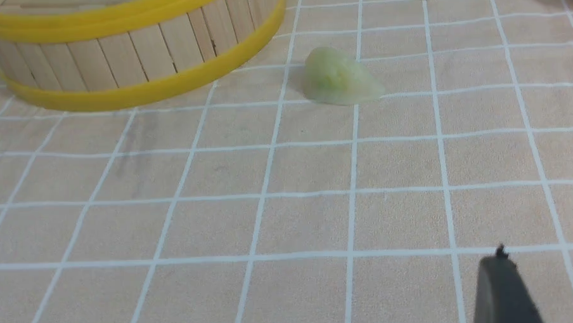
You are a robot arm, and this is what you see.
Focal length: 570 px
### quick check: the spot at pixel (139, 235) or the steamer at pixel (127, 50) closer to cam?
the spot at pixel (139, 235)

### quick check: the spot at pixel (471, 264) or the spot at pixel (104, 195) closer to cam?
the spot at pixel (471, 264)

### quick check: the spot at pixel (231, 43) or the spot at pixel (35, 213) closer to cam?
the spot at pixel (35, 213)

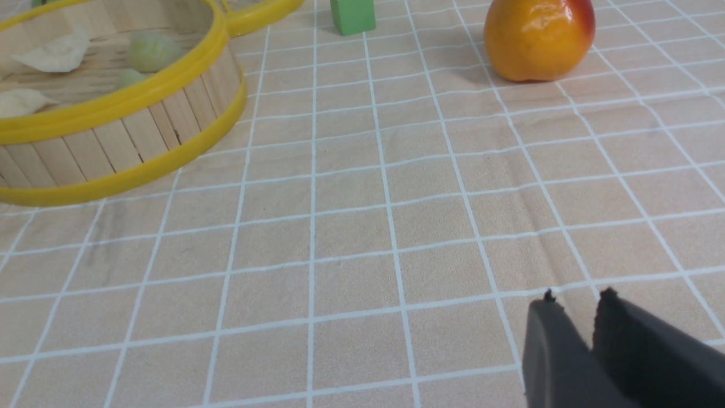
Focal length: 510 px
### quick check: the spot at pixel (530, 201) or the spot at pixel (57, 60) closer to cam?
the spot at pixel (530, 201)

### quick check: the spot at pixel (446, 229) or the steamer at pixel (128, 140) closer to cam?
the spot at pixel (446, 229)

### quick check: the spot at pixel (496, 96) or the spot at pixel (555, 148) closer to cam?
the spot at pixel (555, 148)

